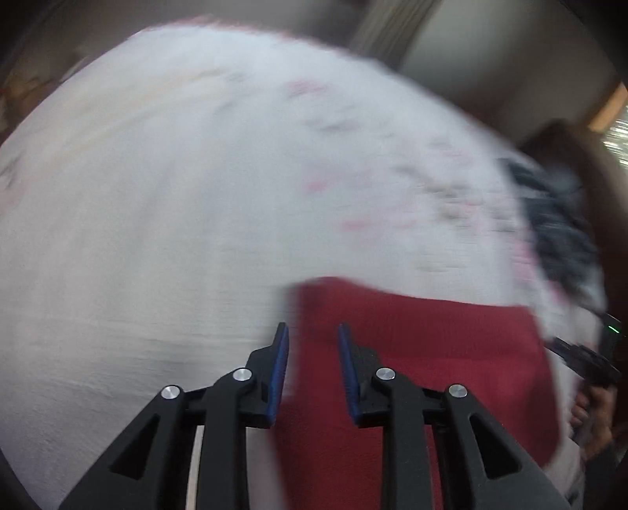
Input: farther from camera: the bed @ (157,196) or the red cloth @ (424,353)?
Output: red cloth
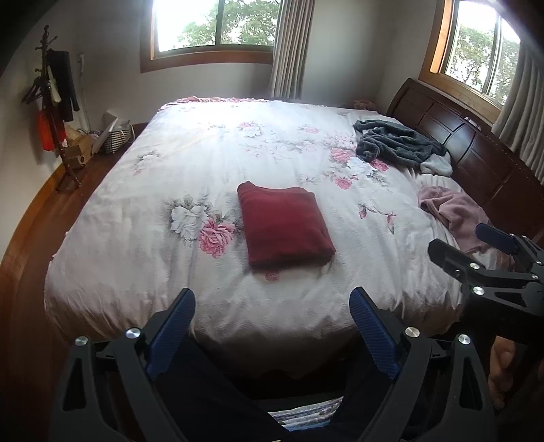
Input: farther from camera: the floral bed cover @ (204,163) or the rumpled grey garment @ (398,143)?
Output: rumpled grey garment
